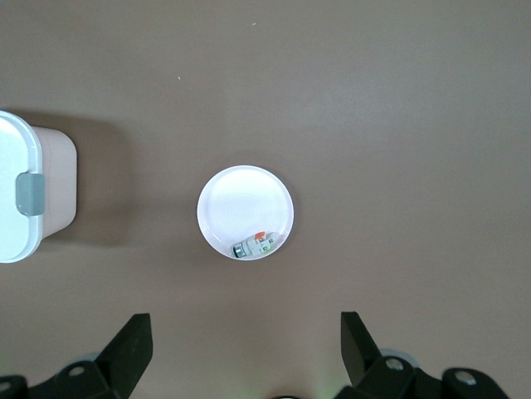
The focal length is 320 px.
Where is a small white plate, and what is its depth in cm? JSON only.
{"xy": [244, 201], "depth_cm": 62.0}
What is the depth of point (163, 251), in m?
0.652
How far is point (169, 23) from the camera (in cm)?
58.1
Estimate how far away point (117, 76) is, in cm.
60.0
